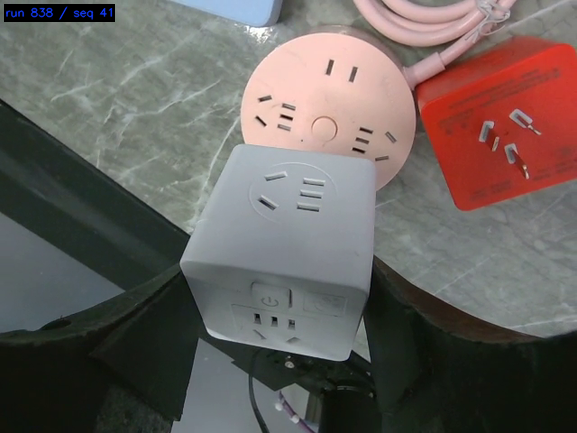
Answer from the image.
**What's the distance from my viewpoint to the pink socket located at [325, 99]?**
7.6 in

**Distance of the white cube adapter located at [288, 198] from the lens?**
4.8 in

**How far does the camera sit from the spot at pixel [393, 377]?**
3.7 in

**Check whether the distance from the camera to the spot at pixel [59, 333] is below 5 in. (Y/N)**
Y

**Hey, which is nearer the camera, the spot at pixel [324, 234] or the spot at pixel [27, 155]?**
the spot at pixel [324, 234]

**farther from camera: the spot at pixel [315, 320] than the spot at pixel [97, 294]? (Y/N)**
N

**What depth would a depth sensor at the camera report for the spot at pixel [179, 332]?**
4.4 in

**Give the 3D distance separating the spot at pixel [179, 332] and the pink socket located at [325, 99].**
5.4 in

